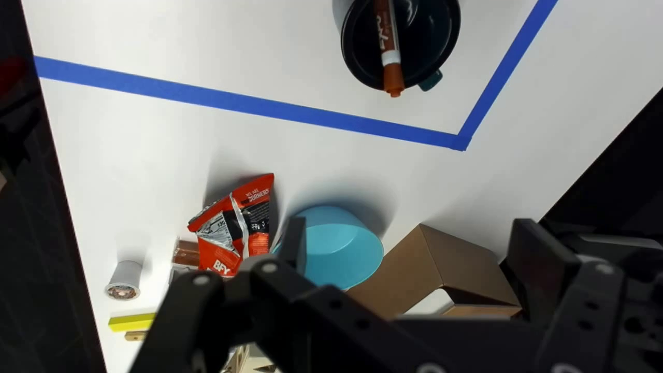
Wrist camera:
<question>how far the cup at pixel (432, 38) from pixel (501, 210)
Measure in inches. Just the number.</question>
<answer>16.6</answer>
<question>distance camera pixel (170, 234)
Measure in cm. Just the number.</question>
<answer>59.6</answer>
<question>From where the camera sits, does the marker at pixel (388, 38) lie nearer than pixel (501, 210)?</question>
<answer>yes</answer>
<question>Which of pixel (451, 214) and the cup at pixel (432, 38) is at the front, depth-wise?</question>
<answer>cup at pixel (432, 38)</answer>
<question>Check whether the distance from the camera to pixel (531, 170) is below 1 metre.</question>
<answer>yes</answer>
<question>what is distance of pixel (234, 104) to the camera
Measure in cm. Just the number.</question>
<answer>45.5</answer>
